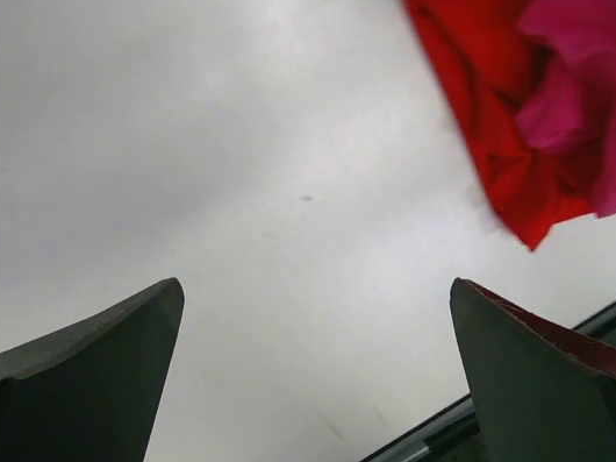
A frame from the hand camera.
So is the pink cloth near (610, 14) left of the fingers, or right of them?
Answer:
right
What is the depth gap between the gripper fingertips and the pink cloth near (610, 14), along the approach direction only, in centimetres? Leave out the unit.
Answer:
15.8
